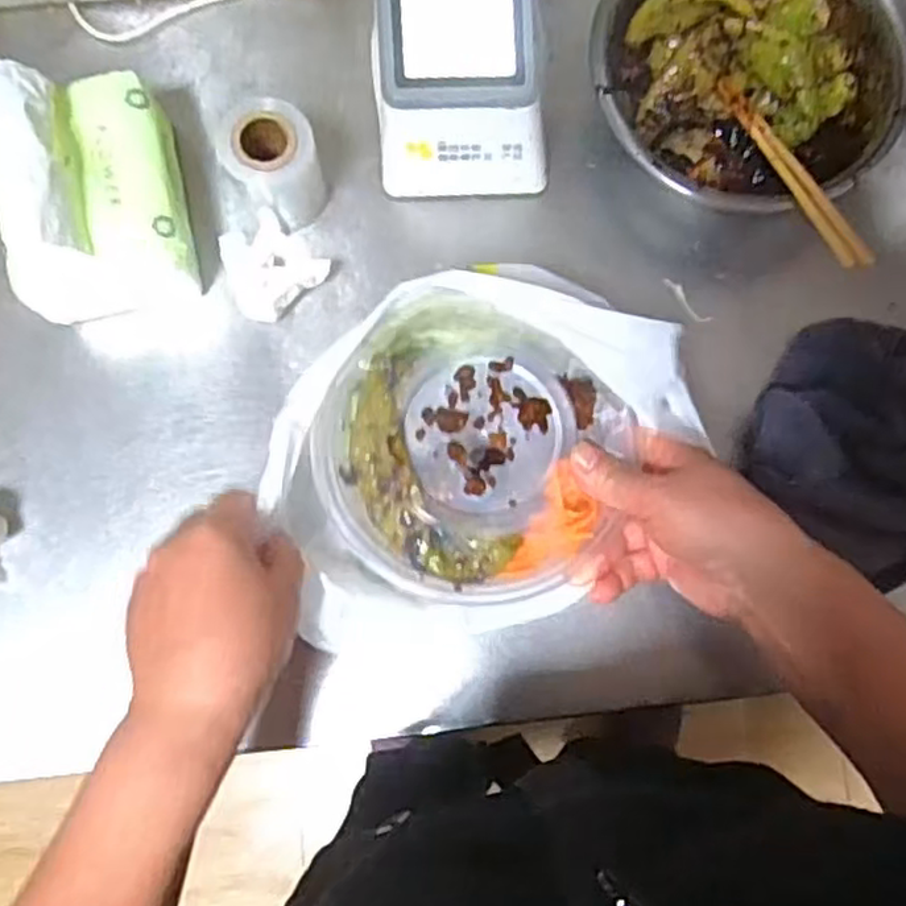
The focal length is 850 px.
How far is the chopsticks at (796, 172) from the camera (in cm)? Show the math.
Endpoints: (725, 81), (862, 267)
True size ≈ 13.2 cm
Size in pixels = √((862 − 725)² + (267 − 81)²) = 231 px
Depth = focal length × true size ÷ size in pixels = 850 × 13.2 ÷ 231 = 48.6 cm
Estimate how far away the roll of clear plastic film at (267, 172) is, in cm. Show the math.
Endpoints: (233, 108), (321, 214)
True size ≈ 8.0 cm
Size in pixels = √((321 − 233)² + (214 − 108)²) = 138 px
Depth = focal length × true size ÷ size in pixels = 850 × 8.0 ÷ 138 = 49.3 cm
